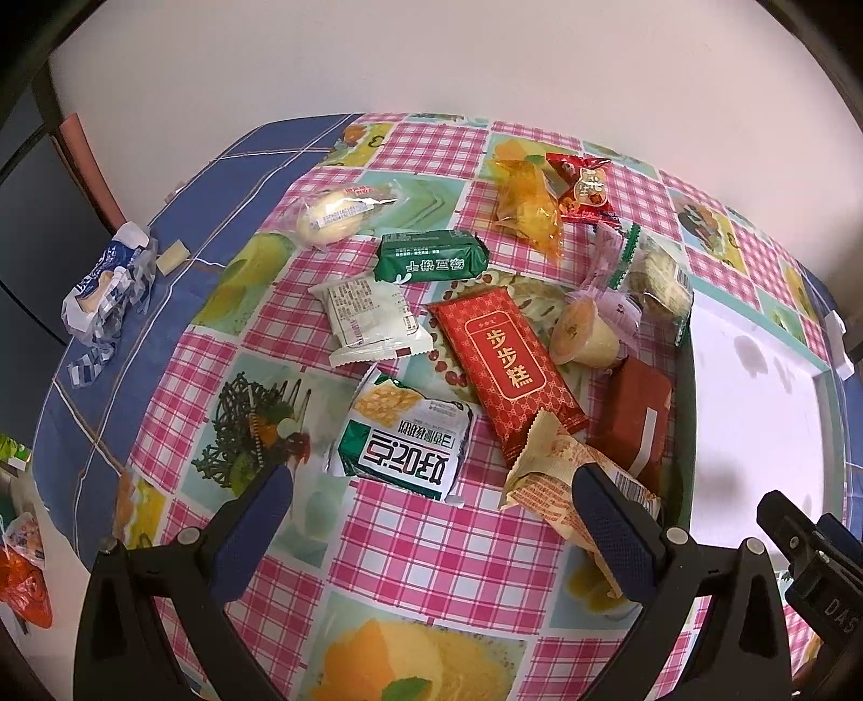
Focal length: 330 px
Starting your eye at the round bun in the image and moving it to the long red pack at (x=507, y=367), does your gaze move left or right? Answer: right
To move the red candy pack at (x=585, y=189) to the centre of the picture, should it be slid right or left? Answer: left
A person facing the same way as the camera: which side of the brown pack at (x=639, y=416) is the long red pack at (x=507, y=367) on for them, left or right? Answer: left
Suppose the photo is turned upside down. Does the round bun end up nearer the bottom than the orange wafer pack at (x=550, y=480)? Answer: yes
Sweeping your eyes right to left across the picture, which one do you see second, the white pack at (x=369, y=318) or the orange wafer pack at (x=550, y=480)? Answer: the white pack
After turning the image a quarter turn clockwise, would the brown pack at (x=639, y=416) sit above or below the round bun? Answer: below
